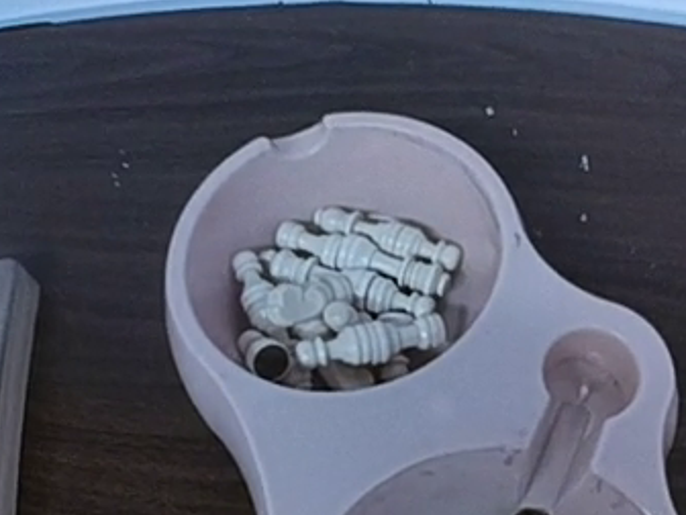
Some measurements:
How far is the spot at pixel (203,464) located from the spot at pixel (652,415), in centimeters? 17.5 cm
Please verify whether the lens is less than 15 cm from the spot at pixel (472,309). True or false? false
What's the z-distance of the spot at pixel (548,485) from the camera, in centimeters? 22.5 cm
